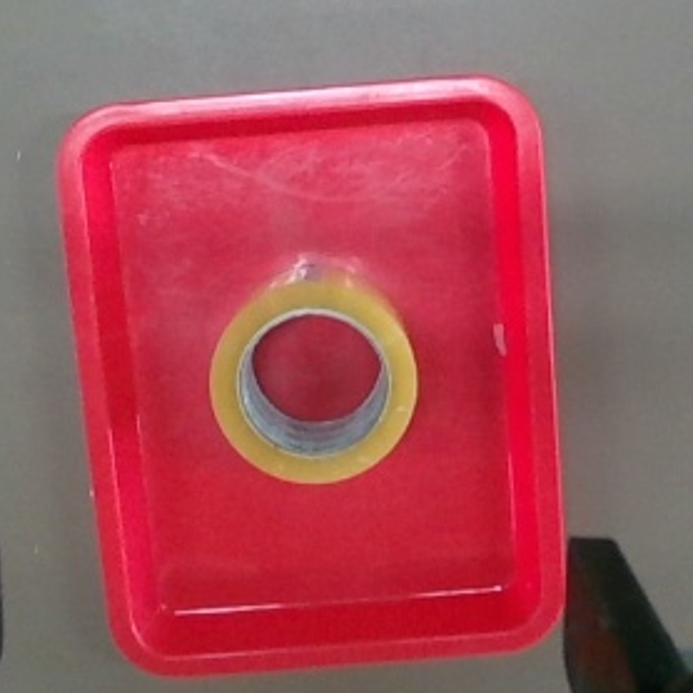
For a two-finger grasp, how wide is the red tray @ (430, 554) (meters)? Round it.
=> 0.26 m or so.
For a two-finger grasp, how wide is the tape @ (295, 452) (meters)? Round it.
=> 0.11 m or so.
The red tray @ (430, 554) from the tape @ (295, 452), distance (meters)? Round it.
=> Roughly 0.12 m in a straight line.
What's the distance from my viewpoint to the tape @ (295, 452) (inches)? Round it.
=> Approximately 21 in.
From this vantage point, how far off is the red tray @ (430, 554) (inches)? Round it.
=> 23 in or so.
